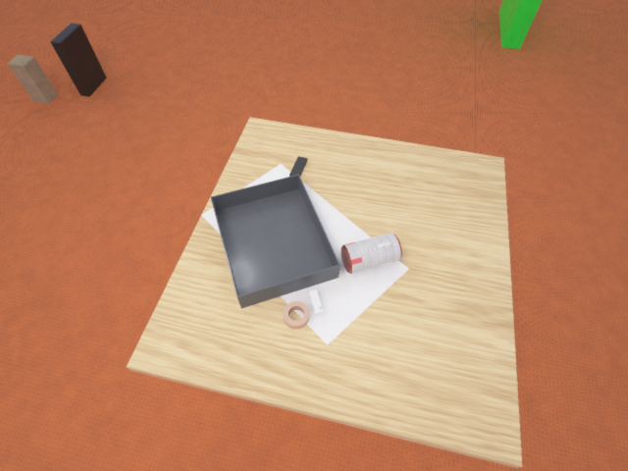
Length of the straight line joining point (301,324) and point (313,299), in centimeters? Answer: 6
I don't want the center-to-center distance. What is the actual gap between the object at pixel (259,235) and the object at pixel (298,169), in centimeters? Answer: 3
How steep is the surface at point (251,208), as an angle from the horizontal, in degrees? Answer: 0
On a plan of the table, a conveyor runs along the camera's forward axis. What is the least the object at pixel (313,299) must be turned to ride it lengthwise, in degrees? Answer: 16
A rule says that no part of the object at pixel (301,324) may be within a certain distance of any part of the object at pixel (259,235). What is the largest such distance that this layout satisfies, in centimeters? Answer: 3
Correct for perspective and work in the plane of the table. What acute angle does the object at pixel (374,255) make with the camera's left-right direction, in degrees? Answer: 17
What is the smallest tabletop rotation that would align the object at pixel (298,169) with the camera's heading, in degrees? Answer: 17
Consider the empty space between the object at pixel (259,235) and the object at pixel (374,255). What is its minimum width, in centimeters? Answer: 2
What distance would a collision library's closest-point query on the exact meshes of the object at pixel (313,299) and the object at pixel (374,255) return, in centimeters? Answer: 8
